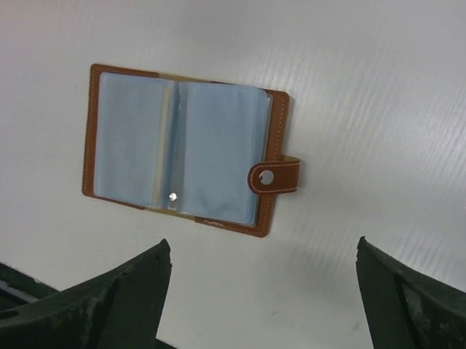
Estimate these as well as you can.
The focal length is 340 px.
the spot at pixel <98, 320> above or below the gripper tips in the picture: Below.
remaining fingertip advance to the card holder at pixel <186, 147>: 10.7 cm.
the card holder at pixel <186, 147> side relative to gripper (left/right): Left.
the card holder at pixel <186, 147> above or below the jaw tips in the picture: Above.
